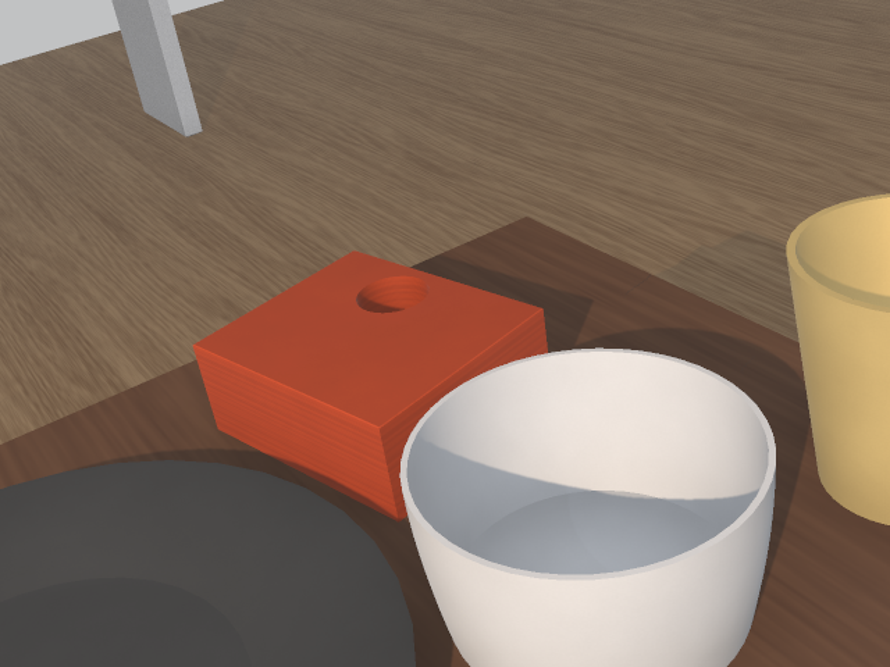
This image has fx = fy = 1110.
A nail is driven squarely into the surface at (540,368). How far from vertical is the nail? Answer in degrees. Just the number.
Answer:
89
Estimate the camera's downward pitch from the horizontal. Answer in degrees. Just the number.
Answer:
31
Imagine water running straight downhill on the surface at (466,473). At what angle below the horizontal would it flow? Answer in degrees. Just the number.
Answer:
84
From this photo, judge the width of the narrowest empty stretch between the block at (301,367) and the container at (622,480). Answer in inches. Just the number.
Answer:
1
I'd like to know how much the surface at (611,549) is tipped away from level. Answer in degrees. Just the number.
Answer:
0
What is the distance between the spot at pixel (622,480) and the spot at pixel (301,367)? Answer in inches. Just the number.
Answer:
5
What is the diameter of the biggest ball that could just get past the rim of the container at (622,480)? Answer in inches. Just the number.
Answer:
4
